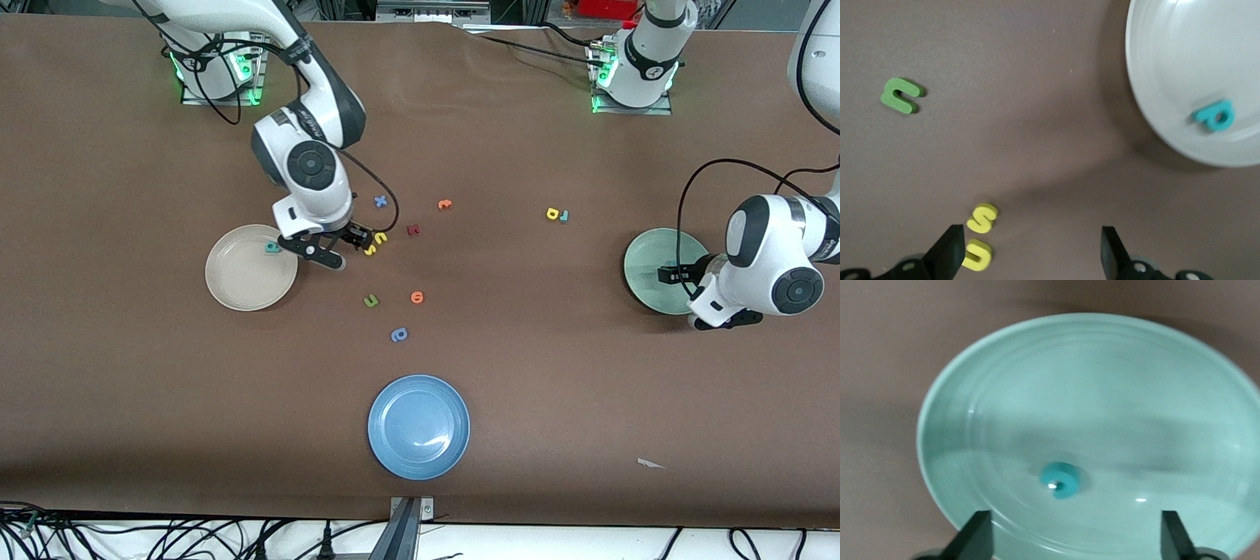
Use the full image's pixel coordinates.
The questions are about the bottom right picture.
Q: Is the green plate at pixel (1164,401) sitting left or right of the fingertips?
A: right
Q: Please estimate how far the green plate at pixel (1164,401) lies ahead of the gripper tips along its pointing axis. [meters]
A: 0.017 meters
